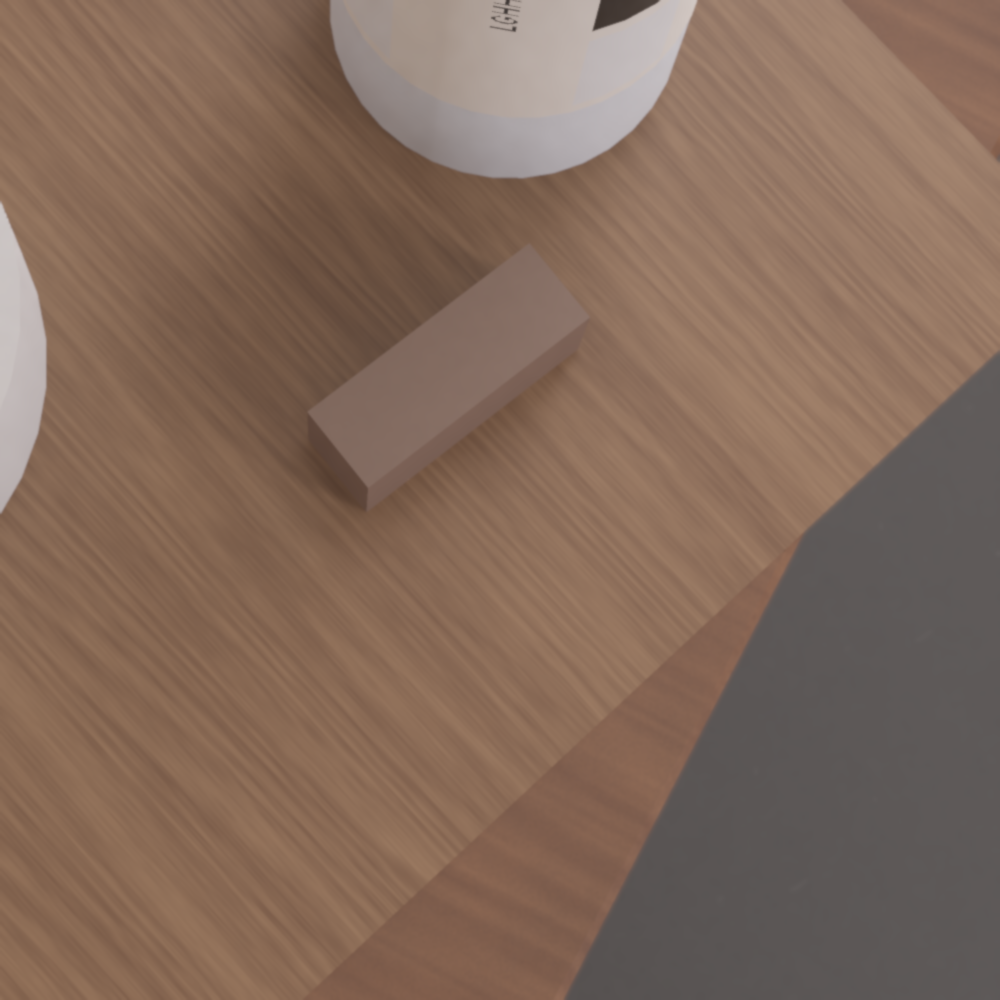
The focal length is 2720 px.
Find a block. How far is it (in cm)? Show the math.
Position in the image: (447, 377)
Endpoints: (330, 466), (564, 286)
Size in the image = sqrt((564 - 330)**2 + (466 - 286)**2) = 295 px
Real size ~ 6.0 cm
Distance from the camera = focal length * real size / size in the image = 2720 * 6.0 / 295 = 55.3 cm
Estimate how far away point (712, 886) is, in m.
1.48
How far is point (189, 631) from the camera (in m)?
0.56
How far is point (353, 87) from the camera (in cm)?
57.8
